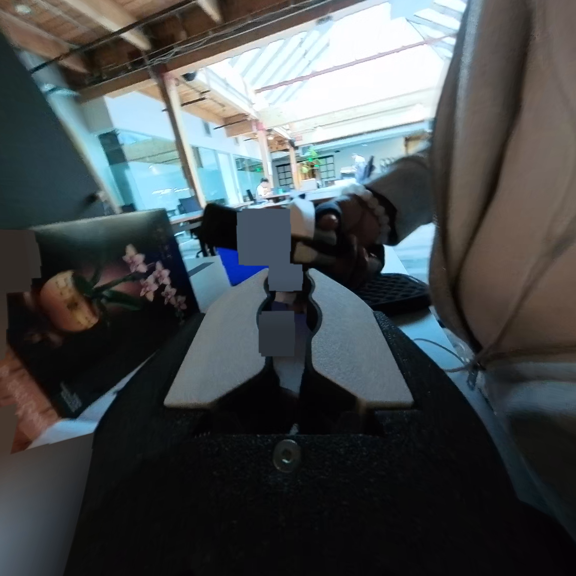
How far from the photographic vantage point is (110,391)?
278 millimetres

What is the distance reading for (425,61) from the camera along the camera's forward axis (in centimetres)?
464.2

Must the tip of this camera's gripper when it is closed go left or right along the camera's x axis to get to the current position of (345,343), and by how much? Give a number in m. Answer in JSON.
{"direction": "right", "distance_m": 0.019}

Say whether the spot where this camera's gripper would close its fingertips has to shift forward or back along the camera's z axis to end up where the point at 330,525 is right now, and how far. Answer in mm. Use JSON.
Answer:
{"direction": "back", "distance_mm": 103}

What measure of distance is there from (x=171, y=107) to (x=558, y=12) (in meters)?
5.16

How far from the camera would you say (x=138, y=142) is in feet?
14.56

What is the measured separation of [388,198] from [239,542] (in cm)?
31.9

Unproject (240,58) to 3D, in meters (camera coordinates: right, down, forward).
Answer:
(-0.870, -4.222, 4.449)

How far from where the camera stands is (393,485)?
0.04 meters

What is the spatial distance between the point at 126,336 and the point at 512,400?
1.206ft

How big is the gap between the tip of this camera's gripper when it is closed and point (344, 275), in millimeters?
117

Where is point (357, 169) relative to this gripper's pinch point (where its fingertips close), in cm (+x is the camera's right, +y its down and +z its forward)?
(79.6, -134.8, 262.5)

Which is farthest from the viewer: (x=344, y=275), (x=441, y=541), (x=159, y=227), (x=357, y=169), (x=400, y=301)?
(x=357, y=169)

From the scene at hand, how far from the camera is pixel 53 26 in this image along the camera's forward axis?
10.209ft

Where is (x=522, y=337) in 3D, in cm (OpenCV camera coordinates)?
(12.6, 2.6, 13.0)

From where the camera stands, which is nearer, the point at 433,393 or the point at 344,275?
the point at 433,393

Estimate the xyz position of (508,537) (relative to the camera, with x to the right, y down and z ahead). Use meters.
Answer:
(0.038, 0.043, 0.042)

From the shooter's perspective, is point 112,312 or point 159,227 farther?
point 159,227

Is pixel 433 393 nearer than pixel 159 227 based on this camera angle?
Yes

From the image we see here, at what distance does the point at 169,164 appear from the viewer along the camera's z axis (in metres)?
4.78

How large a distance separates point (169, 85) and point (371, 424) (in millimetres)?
5331

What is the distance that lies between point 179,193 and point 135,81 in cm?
169.2

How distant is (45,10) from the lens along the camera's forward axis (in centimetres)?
287.8

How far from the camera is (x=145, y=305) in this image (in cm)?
33.2

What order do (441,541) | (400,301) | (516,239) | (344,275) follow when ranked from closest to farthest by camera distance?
(441,541) < (516,239) < (344,275) < (400,301)

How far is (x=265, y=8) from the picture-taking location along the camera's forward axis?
3131mm

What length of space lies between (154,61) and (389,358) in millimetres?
5110
